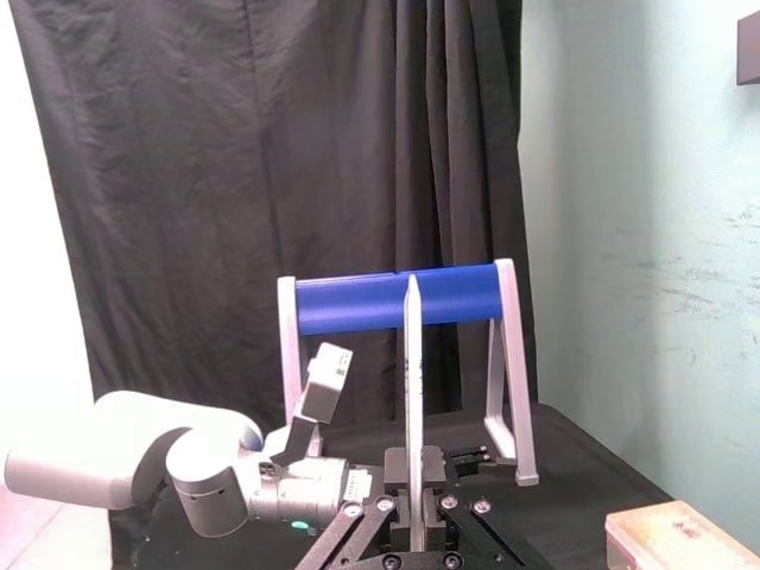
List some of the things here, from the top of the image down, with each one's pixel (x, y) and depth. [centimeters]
- black curtain: [202, 154], 128.2 cm
- clear plastic box: [672, 534], 40.4 cm

